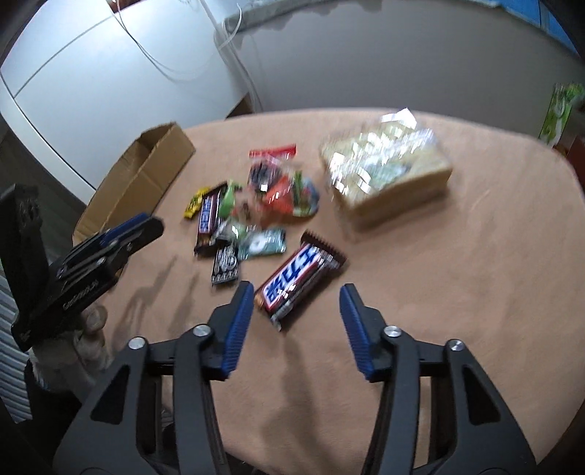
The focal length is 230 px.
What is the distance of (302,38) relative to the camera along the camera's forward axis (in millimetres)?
487

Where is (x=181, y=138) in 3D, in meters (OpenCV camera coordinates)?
(-0.182, -0.150, 0.310)

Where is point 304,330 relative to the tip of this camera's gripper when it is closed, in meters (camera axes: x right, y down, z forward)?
(0.006, 0.037, 0.026)

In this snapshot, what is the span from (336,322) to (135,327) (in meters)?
0.23

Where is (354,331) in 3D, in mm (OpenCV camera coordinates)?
(25, 42, 85)

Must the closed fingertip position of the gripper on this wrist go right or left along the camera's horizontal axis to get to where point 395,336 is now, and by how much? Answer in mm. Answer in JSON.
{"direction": "right", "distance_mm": 36}

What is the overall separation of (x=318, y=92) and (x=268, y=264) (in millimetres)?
687

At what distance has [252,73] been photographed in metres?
0.65

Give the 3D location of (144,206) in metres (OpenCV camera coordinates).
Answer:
(-0.219, -0.035, 0.277)

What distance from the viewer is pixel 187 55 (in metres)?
0.45

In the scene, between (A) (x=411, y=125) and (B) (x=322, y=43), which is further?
(B) (x=322, y=43)

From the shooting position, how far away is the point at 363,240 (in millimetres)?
178

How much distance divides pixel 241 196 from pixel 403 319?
0.550ft

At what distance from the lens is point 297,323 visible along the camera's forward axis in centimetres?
15.9

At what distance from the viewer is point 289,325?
0.16 metres

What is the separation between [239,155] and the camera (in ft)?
0.95

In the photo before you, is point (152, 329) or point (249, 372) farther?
point (152, 329)

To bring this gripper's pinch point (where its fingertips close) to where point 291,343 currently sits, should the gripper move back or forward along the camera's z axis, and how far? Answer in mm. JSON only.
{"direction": "forward", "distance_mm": 23}

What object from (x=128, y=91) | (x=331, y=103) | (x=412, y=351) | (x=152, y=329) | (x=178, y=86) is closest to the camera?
(x=412, y=351)

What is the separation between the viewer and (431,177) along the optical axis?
159mm

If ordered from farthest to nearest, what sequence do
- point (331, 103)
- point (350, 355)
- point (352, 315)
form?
point (331, 103), point (350, 355), point (352, 315)

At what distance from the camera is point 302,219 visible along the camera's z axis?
207 mm

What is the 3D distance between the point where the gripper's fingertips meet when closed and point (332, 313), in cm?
4.5

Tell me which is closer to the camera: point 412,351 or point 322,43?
point 412,351

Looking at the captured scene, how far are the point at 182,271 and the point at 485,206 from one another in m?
0.31

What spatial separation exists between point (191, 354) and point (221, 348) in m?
0.01

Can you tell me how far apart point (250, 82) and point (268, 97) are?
0.304ft
